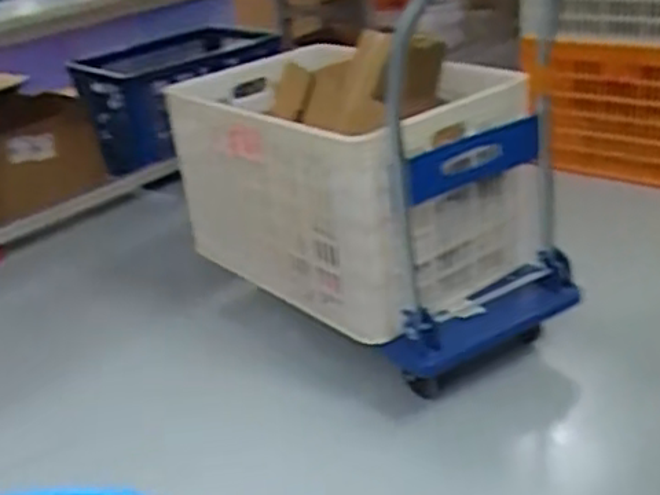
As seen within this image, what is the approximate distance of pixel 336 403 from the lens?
5.160 feet

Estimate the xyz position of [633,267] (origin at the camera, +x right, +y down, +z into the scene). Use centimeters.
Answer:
(60.3, 4.0, 159.1)

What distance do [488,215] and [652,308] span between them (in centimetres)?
36.0

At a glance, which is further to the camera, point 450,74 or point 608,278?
point 450,74

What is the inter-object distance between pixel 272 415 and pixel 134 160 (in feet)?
4.870

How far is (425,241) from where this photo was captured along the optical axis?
146.5cm

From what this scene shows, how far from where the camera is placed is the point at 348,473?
5.215ft

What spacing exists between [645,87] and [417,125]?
1.196m

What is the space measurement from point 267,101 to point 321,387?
753 mm

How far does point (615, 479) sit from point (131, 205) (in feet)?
5.494

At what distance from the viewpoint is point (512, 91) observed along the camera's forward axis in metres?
1.554

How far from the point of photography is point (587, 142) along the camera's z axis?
2321 millimetres

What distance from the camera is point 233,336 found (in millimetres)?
1716

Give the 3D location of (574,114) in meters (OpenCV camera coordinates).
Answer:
(0.721, -0.392, 2.357)

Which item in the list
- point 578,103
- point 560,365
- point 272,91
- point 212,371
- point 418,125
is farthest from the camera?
point 578,103

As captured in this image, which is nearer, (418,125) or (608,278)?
(418,125)

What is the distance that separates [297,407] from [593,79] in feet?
4.342

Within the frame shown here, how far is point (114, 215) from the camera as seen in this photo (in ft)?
8.178

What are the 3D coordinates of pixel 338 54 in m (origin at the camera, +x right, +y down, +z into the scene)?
(0.022, -0.473, 1.934)

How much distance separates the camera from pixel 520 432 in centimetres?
149.3

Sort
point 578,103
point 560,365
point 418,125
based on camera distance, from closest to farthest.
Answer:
point 418,125, point 560,365, point 578,103

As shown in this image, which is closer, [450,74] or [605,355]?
[605,355]

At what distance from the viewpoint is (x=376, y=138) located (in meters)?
1.303
